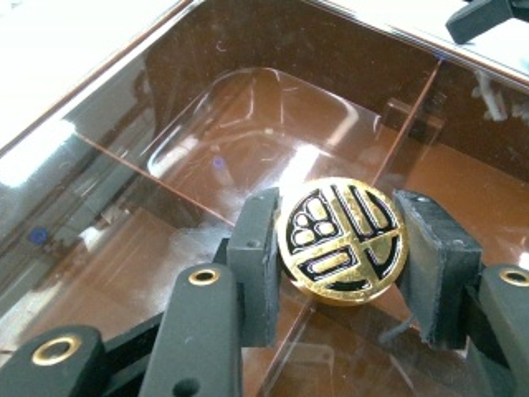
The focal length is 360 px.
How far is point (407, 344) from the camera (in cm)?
16.1
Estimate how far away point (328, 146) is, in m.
0.213
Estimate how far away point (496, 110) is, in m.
0.182
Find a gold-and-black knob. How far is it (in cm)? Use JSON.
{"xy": [341, 245], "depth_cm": 9.0}
